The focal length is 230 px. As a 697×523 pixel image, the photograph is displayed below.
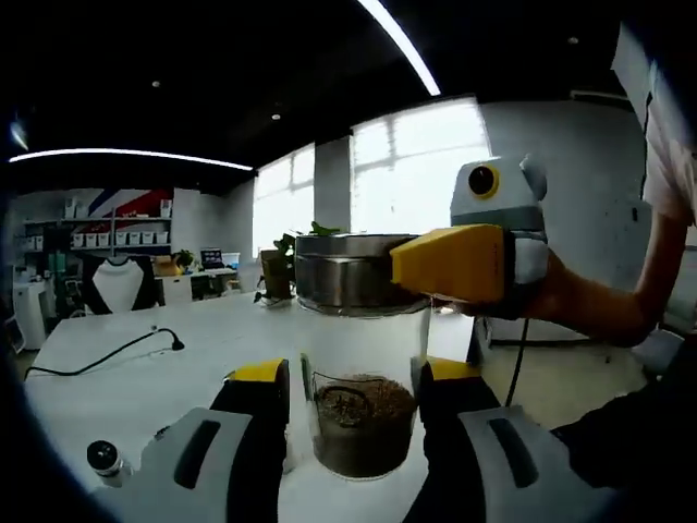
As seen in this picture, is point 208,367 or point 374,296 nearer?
point 374,296

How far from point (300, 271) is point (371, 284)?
2.8 centimetres

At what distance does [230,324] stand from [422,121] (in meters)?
2.69

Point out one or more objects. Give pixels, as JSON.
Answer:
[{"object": "white table", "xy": [131, 371]}, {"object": "black cable", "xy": [109, 354]}, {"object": "clear glass seasoning bottle", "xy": [365, 430]}]

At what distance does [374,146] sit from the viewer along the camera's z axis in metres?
2.62

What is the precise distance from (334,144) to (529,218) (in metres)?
3.19

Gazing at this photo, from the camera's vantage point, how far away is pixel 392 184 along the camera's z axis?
8.235ft

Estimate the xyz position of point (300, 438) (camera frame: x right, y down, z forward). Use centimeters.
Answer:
(-7.0, 22.8, 21.9)

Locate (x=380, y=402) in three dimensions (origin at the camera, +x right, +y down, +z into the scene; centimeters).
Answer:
(0.9, 5.2, 7.1)

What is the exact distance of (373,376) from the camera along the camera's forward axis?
0.07 m

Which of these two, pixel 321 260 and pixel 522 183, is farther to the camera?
pixel 522 183

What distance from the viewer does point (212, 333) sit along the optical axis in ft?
1.84

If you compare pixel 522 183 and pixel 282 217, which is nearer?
pixel 522 183

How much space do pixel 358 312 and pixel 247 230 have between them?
463.5 cm

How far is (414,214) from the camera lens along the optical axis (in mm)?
2394

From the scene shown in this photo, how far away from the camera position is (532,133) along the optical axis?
4.922 ft

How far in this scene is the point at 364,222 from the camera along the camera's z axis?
2743mm

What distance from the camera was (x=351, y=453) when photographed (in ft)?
0.24
